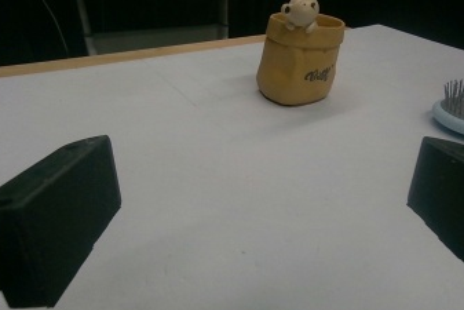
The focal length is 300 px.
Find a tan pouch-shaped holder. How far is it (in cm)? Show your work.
Pixel: (298, 58)
Opposite edges: (264, 45), (337, 60)
Apparent size = √((337 − 264)² + (60 − 45)²) = 75 px
Physical size ≈ 7.6 cm
Distance from the camera = focal length × physical size ÷ apparent size = 300 × 7.6 ÷ 75 = 30.4 cm
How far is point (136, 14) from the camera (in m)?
1.55
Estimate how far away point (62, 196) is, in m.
0.07
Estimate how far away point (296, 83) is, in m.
0.30
